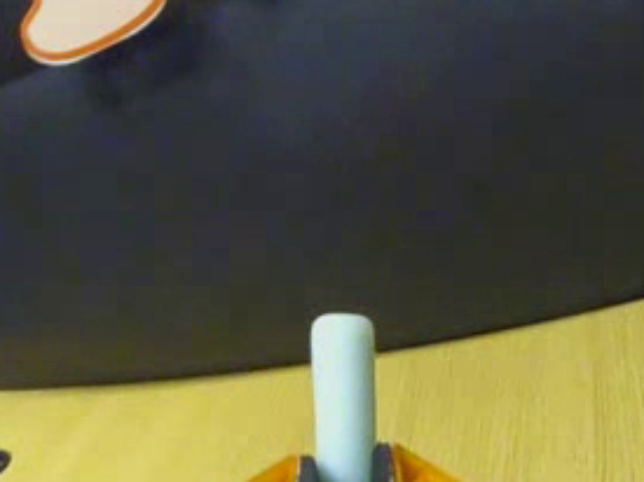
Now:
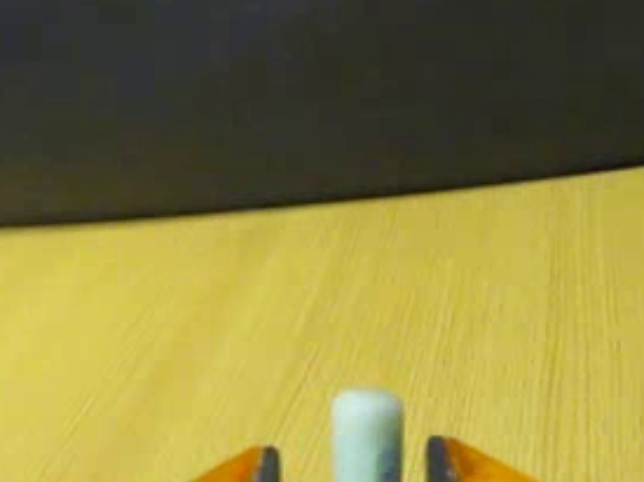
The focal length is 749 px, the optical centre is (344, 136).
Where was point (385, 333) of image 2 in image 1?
[461, 467]
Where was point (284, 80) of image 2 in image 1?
[344, 250]
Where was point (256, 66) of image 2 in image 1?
[318, 239]
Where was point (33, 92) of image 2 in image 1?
[113, 269]
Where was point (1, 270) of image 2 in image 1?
[96, 425]
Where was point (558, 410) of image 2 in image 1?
out of view
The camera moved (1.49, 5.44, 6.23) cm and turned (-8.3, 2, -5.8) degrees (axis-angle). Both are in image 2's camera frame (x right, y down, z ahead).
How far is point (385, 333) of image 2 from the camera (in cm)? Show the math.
Same point in image 1: (461, 467)
Lens distortion: too large to triangulate
Depth: about 37.9 cm
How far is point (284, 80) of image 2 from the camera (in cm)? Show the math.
Same point in image 1: (344, 250)
Lens distortion: too large to triangulate
Depth: about 47.8 cm
